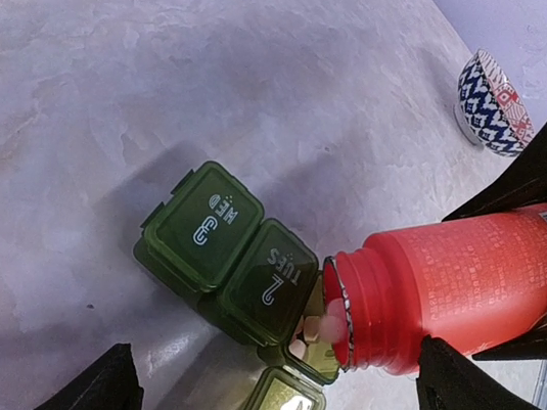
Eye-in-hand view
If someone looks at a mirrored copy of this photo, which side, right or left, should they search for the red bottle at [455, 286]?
left
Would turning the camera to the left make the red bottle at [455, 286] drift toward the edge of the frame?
yes
